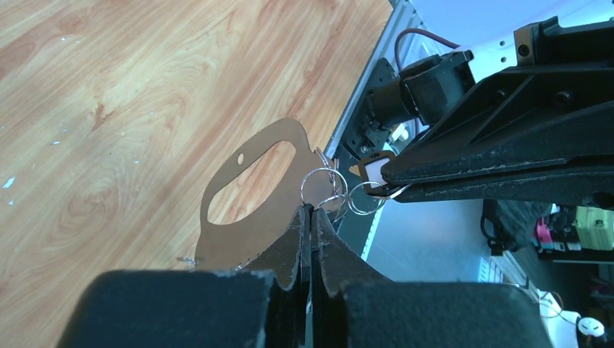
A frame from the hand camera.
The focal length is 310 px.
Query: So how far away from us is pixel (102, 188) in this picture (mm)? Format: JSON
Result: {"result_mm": 241}
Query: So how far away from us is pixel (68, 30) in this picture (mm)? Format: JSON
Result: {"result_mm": 242}
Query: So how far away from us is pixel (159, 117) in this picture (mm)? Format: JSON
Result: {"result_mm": 278}
